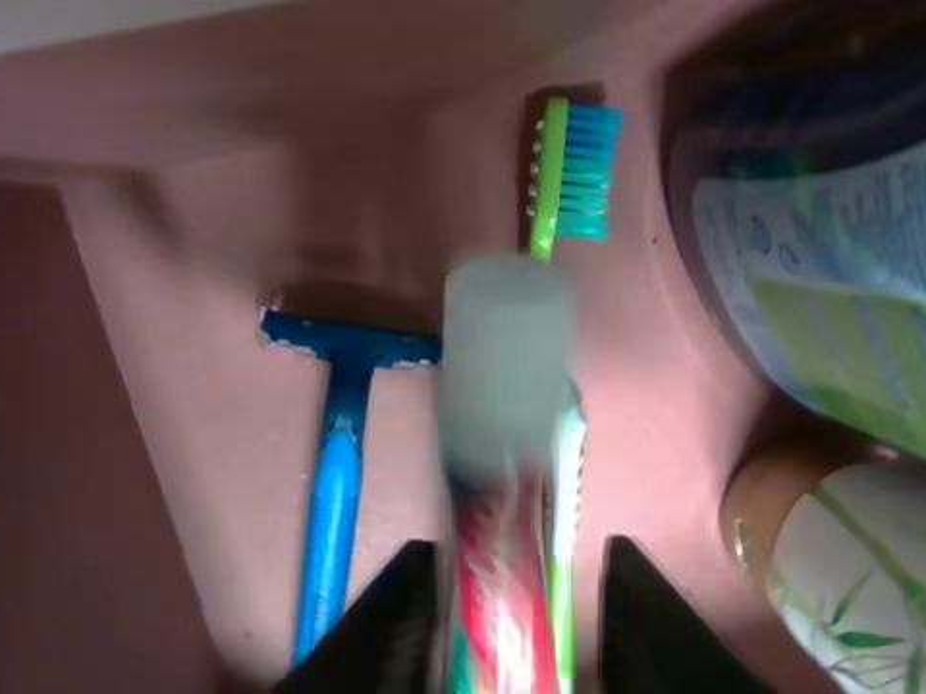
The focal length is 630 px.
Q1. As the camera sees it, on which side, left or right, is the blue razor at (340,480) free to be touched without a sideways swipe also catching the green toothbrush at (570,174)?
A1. Left.

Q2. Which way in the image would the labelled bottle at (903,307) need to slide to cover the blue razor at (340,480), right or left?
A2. Left.

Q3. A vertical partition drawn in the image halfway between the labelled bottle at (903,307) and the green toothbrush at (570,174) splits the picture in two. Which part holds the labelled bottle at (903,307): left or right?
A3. Right.

